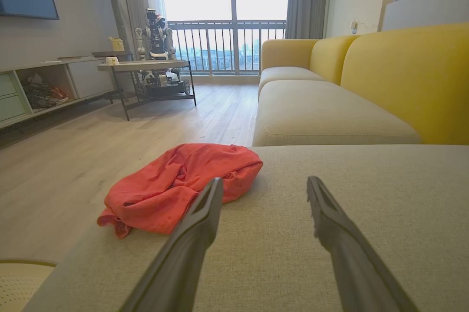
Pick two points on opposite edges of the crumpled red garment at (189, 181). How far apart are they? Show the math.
Actual size ~ 21.9 cm
Edges: (102, 226), (250, 150)
Apparent size = sqrt((250 - 102)**2 + (226 - 150)**2) = 166 px
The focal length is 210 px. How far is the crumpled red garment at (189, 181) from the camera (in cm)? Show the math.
Depth = focal length * actual size / apparent size = 210 * 21.9 / 166 = 27.7 cm
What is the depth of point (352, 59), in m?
1.39
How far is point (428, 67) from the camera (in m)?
0.72
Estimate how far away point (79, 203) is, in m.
0.90
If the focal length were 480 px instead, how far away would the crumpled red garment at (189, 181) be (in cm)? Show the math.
Depth = focal length * actual size / apparent size = 480 * 21.9 / 166 = 63.3 cm
